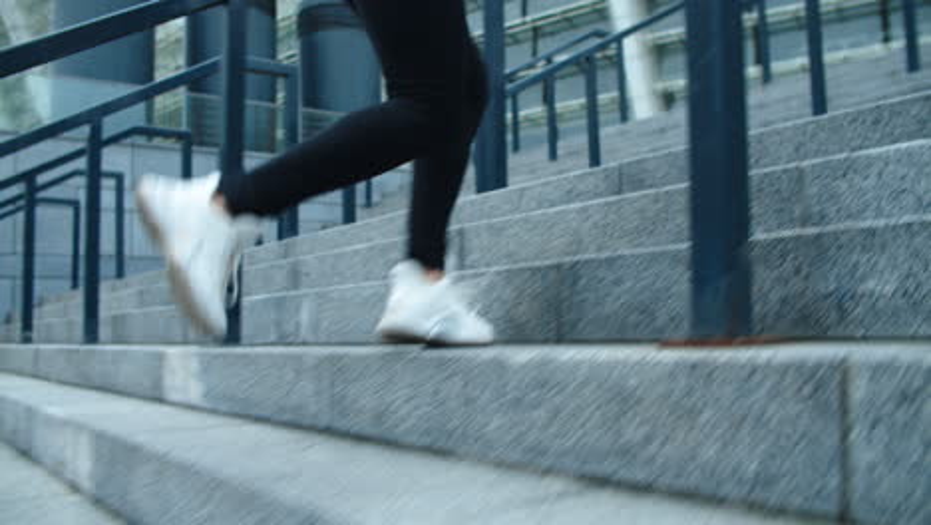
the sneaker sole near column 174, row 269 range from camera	2.0 m
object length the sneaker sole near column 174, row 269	0.3 m
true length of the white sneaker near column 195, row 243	0.3 m
